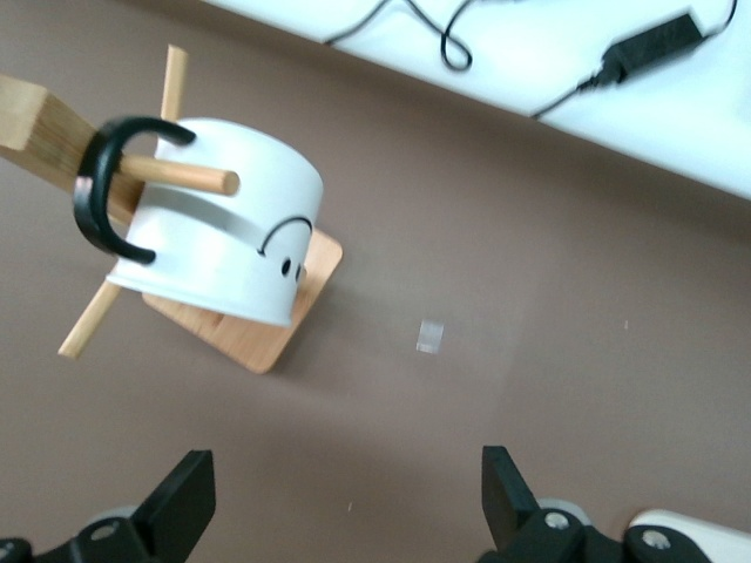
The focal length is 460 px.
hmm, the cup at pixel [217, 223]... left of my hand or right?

Left.

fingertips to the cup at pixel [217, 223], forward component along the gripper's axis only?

Roughly 49 mm.

